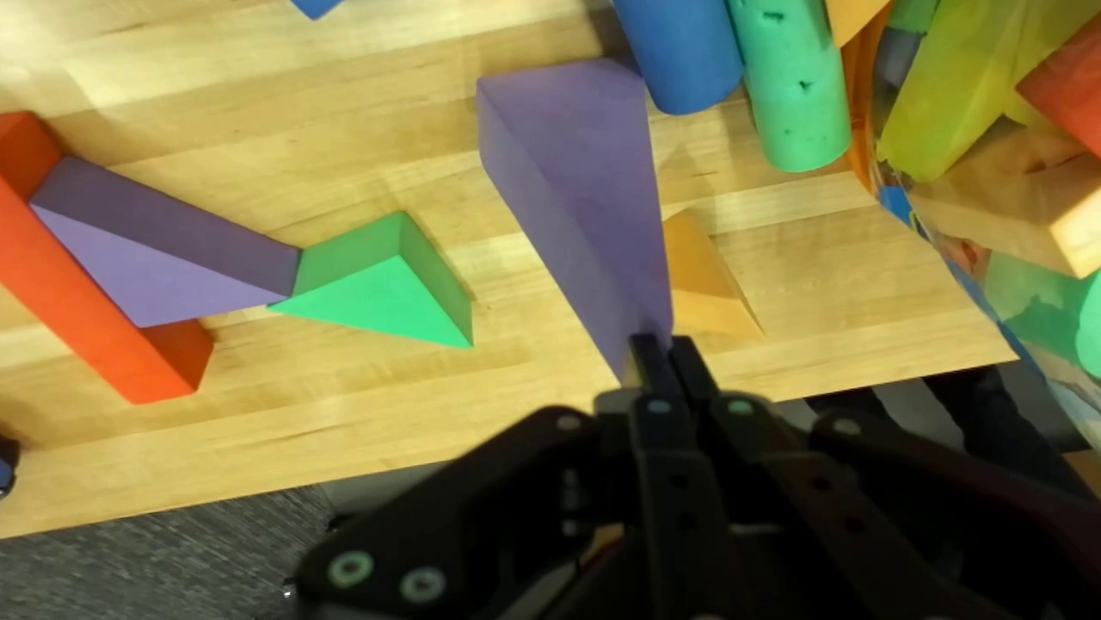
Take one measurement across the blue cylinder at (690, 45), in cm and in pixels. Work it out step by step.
Physical span ≈ 3.8 cm
Edges: (636, 61), (733, 33)
Span in the image = √((733 − 636)² + (61 − 33)²) = 101 px
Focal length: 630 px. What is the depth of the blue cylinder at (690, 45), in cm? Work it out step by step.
Distance from the camera = focal length × physical span / span in the image = 630 × 3.8 / 101 = 23.7 cm
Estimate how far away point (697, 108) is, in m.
0.251
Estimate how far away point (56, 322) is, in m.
0.289
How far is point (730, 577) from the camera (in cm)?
7.4
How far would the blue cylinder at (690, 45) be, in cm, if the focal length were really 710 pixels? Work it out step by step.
Distance from the camera = focal length × physical span / span in the image = 710 × 3.8 / 101 = 26.7 cm
